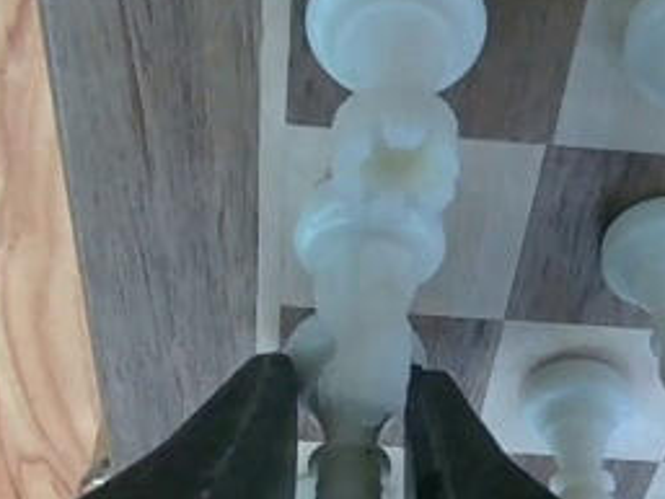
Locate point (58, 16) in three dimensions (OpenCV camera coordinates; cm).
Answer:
(-2.9, -2.4, 11.8)

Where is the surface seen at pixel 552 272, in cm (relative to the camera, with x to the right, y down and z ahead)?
(2.8, 0.3, 14.1)

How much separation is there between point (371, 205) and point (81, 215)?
0.040 metres

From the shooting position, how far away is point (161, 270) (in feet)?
0.473

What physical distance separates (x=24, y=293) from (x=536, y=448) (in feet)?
0.284

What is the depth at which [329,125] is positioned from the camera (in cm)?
12.6

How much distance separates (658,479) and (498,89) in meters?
0.083

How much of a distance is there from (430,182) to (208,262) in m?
0.039

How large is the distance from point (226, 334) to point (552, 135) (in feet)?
0.176

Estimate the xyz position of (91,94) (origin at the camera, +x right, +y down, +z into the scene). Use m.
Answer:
(-0.026, -0.017, 0.125)

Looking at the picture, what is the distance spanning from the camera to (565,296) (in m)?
0.144

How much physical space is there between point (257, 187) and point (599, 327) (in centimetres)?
5.0

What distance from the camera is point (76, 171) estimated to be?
5.24 inches

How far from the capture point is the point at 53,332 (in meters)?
0.192

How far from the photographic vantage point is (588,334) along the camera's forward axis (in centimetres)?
14.9

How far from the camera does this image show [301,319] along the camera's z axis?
0.150 metres

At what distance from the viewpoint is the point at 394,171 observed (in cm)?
11.4

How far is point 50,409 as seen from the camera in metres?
0.208
